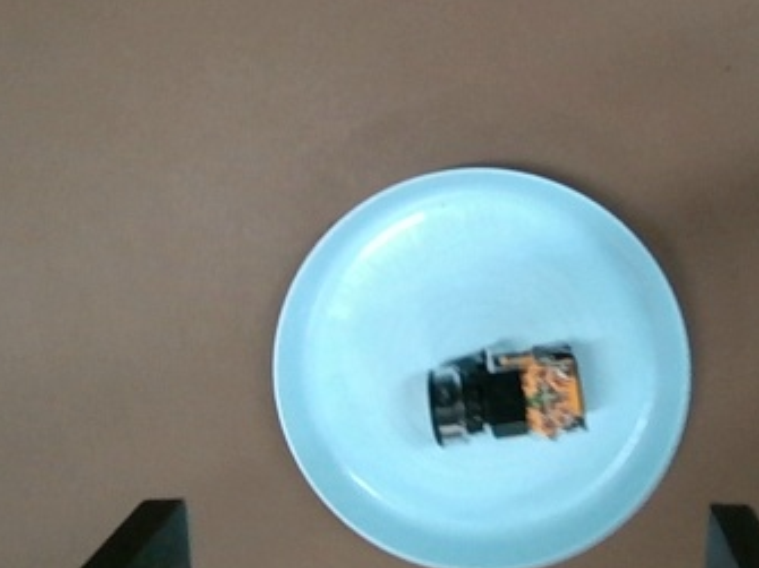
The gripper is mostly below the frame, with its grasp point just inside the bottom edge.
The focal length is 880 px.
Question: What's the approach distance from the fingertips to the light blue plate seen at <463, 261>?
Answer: About 23.5 centimeters along the axis.

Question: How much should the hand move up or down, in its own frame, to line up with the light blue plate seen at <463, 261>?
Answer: Move the gripper 2.3 centimeters up.

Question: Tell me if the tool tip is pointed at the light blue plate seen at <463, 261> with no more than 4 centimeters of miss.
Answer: yes

